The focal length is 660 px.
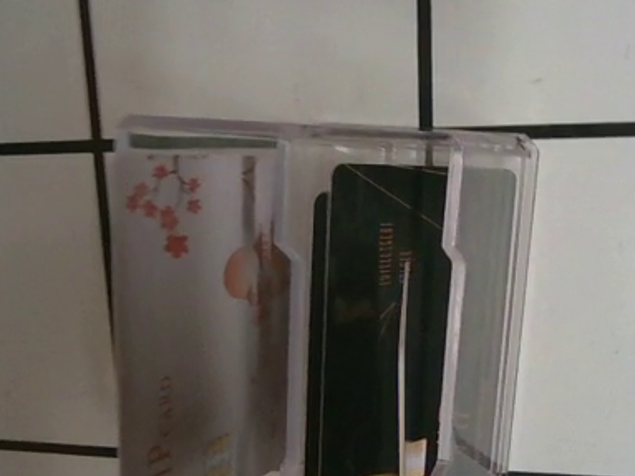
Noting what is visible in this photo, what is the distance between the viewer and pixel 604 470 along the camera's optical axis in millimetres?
177

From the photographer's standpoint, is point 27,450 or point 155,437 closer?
point 155,437

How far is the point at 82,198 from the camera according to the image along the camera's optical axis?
212mm

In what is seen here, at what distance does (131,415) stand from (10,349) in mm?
108

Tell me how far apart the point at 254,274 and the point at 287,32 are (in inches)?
2.76

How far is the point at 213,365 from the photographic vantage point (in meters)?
0.16

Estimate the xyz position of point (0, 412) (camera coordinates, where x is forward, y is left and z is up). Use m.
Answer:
(0.232, 0.107, -0.060)

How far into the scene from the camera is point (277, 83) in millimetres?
190

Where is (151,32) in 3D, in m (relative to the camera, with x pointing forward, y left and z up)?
(0.198, 0.047, 0.059)

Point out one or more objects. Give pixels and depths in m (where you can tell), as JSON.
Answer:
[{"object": "clear box", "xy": [493, 304]}, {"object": "thin card", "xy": [405, 354]}, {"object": "dark card", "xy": [360, 254], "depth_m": 0.149}, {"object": "blossom card", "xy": [194, 354], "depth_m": 0.151}]

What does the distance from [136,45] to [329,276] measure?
3.90 inches

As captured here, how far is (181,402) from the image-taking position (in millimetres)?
150

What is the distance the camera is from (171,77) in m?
0.20

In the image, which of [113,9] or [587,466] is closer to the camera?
[587,466]

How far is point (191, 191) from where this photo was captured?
0.15 m

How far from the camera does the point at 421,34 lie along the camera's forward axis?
0.579 feet

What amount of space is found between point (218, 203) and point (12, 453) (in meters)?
0.14

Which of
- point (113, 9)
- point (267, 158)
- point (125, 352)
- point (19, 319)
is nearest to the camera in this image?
point (125, 352)
